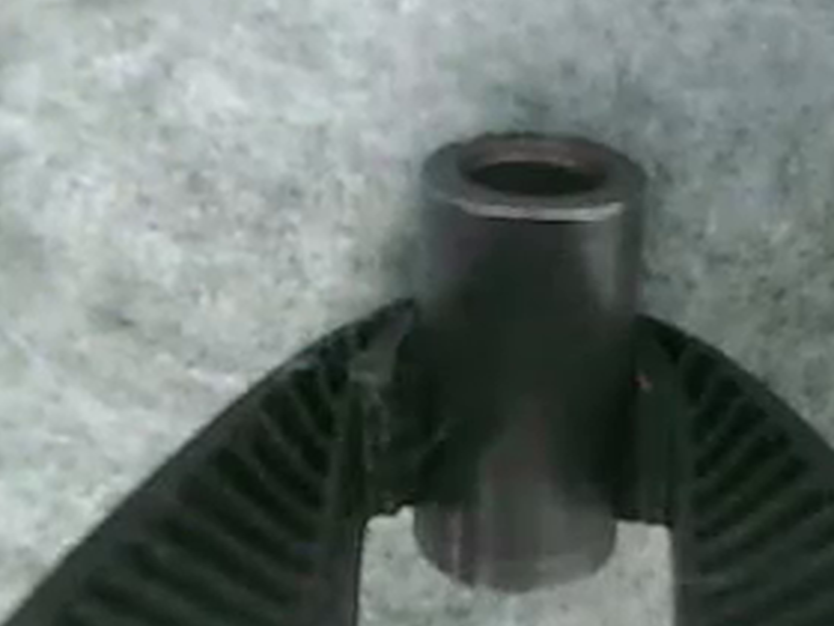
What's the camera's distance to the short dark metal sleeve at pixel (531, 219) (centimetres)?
10.1 centimetres

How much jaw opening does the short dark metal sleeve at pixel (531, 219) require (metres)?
0.017 metres

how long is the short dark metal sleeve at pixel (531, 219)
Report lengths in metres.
0.037 metres

